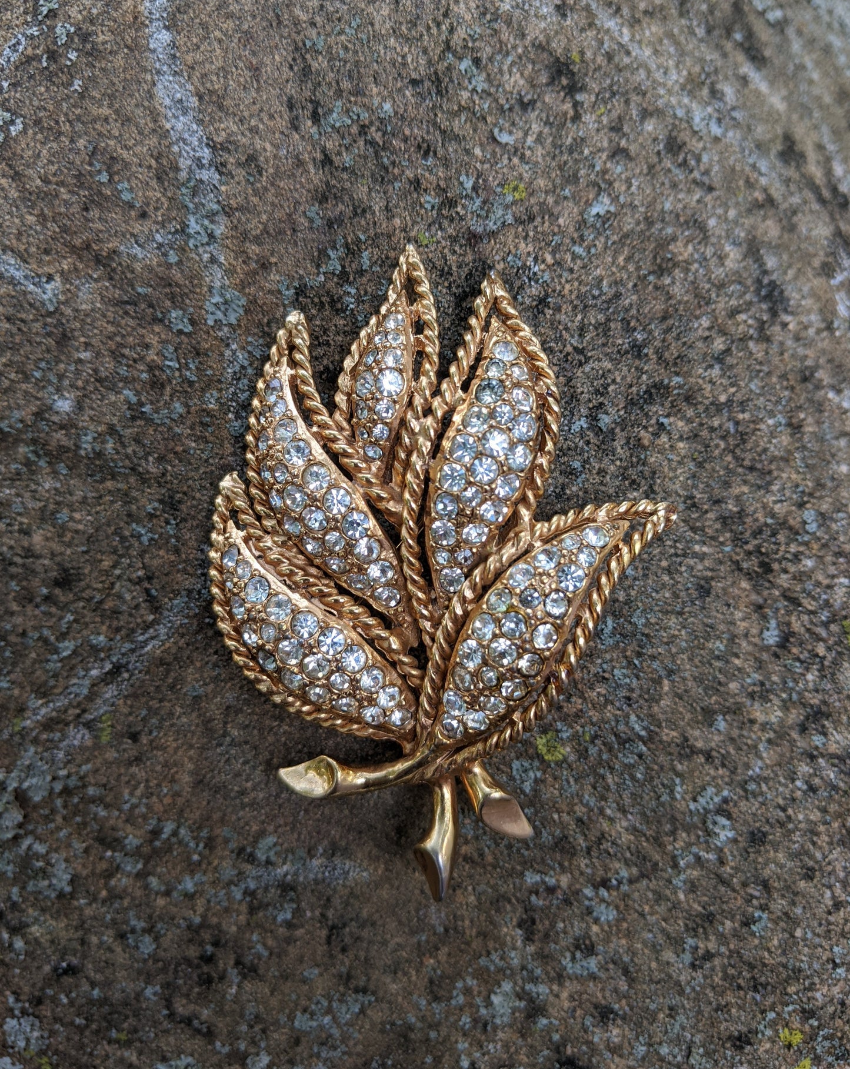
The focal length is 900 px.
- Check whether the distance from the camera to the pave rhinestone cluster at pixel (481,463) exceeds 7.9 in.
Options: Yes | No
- No
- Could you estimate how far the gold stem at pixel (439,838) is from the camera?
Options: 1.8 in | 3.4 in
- 3.4 in
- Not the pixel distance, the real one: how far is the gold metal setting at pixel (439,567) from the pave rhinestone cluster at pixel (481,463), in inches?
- 0.4 in
